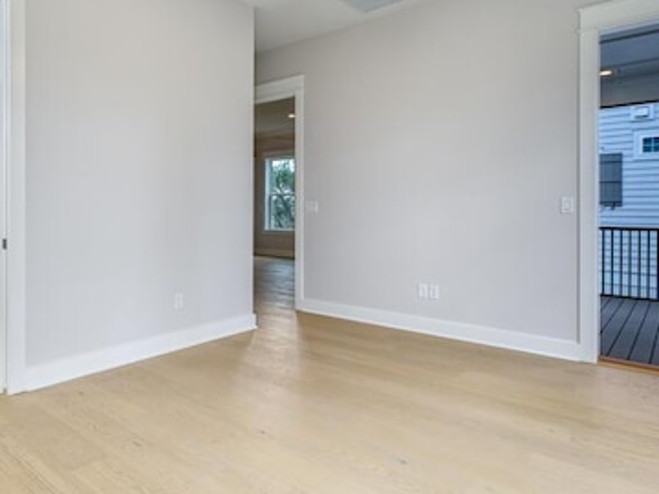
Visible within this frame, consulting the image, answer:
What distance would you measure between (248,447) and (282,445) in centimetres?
17

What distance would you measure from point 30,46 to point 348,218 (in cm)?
325

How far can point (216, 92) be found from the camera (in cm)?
400

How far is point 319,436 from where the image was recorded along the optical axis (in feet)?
8.05

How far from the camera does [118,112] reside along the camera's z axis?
10.4 feet

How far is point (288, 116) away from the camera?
919 centimetres

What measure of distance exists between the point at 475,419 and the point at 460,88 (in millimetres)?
2791

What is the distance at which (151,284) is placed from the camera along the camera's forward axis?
11.5 feet

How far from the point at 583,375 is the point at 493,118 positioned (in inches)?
80.8

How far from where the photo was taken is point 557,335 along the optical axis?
4065 mm

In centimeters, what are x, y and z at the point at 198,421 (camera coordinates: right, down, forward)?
(-71, 92, 250)

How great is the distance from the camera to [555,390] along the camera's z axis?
3330 mm

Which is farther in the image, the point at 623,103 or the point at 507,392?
the point at 623,103

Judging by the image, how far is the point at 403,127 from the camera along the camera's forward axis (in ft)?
15.3

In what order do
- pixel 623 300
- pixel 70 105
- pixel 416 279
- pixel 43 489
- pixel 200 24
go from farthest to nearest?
pixel 623 300
pixel 416 279
pixel 200 24
pixel 70 105
pixel 43 489

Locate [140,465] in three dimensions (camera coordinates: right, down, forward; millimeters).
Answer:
(-840, 957, 2035)

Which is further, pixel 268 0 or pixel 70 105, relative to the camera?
pixel 268 0

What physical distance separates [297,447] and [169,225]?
205 centimetres

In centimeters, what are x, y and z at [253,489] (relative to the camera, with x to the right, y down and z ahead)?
(-32, 97, 195)

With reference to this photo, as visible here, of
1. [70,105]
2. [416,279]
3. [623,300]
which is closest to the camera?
[70,105]

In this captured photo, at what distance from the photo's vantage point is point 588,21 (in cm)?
380

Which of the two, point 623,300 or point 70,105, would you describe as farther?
point 623,300

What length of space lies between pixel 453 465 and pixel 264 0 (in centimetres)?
384
